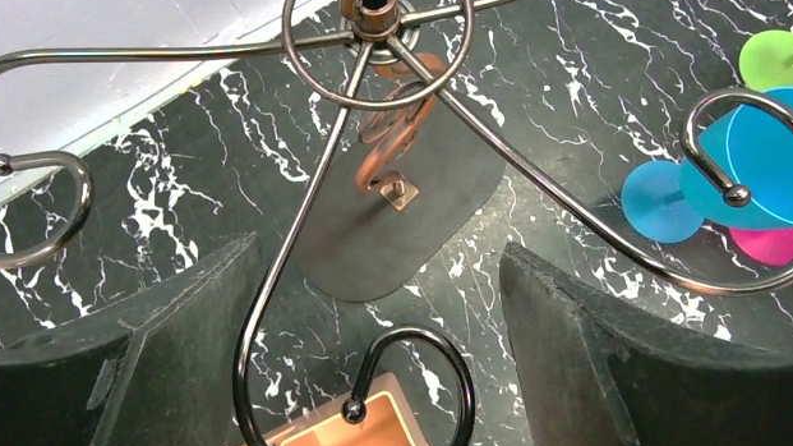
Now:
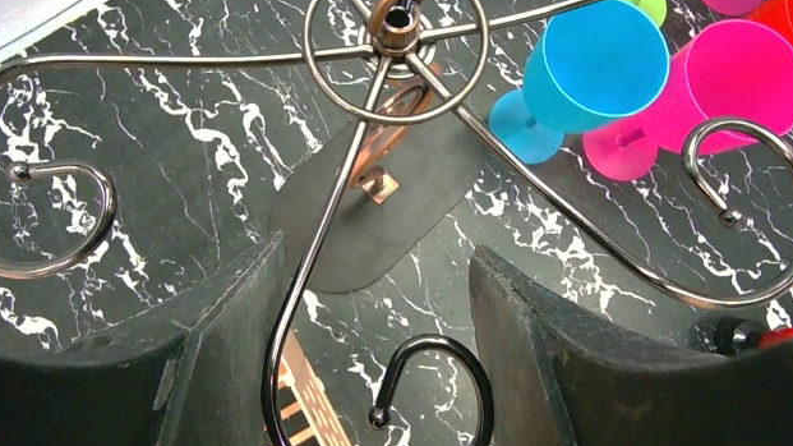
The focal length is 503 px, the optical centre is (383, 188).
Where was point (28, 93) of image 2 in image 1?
[154, 158]
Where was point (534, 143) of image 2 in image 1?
[672, 221]
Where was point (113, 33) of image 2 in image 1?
[234, 98]
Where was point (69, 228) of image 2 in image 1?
hidden
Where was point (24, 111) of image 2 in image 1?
[151, 175]
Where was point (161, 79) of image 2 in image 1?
[281, 145]
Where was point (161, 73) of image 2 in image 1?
[281, 138]
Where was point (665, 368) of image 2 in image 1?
on the gripper
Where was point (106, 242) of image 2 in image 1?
hidden
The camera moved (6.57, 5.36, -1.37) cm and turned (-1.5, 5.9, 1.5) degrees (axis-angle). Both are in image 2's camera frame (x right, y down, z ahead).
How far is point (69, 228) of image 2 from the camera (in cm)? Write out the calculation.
In image 1: hidden, so can't triangulate
Depth ≈ 44.7 cm
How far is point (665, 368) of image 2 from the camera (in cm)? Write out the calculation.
In image 1: it moves with the camera, so can't triangulate
Depth ≈ 4.3 cm
